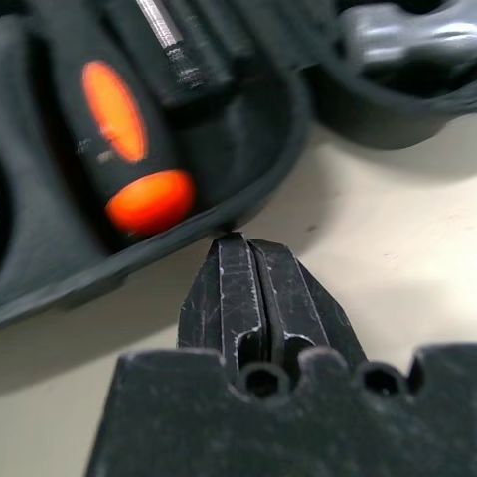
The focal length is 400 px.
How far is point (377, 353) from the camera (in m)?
0.096
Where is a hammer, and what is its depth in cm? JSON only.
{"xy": [388, 39], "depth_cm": 11.4}
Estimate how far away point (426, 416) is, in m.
0.052
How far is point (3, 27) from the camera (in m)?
0.112
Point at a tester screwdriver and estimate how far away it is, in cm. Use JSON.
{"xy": [116, 124], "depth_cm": 10.5}
